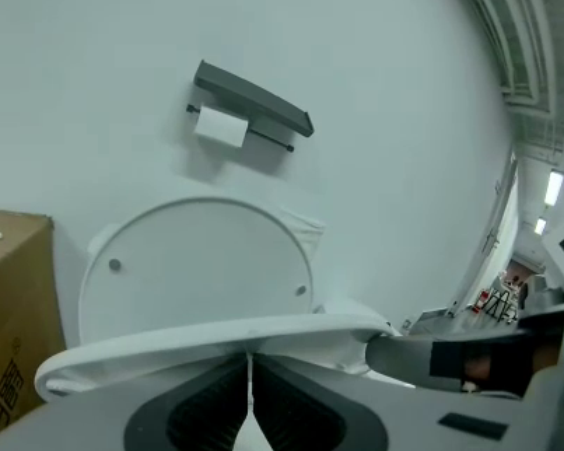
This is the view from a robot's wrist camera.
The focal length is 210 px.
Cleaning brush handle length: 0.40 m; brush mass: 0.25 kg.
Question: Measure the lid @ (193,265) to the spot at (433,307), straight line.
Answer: Approx. 216.2 cm

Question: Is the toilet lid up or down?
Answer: Up

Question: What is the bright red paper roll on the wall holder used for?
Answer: The paper roll on the wall holder is white, not red, and it looks like toilet paper.

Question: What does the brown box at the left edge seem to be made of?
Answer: It seems to be made of cardboard.

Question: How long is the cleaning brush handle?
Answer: The cleaning brush handle is 0.40 m long.

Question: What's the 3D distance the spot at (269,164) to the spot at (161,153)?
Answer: Approx. 27.4 cm

